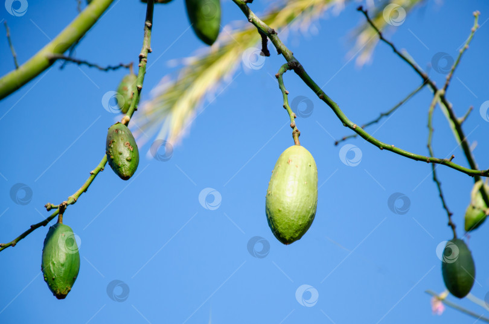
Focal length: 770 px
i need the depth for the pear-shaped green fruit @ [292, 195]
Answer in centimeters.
113.3 cm.
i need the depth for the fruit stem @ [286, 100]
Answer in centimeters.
117.0 cm.
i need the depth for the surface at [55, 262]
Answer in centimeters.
117.9 cm.
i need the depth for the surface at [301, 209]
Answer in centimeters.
112.6 cm.
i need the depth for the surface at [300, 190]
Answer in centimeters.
113.9 cm.
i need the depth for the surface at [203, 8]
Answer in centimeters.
118.2 cm.
